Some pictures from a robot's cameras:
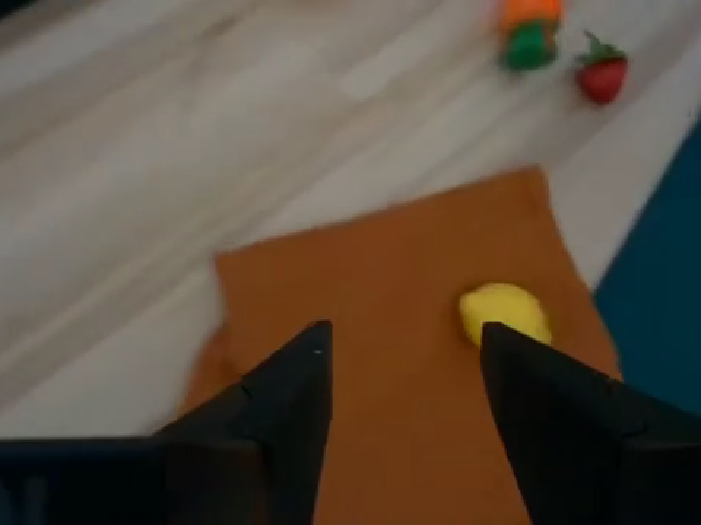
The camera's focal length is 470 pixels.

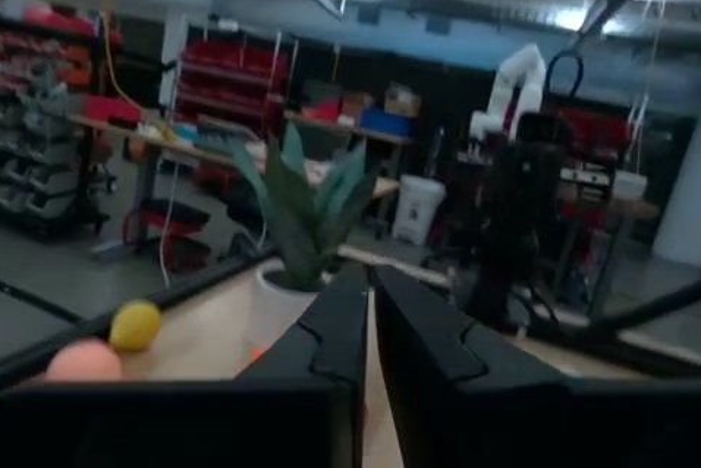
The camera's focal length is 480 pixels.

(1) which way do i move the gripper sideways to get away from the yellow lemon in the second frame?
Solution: Right.
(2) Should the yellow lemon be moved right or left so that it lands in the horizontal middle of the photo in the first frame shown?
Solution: Left.
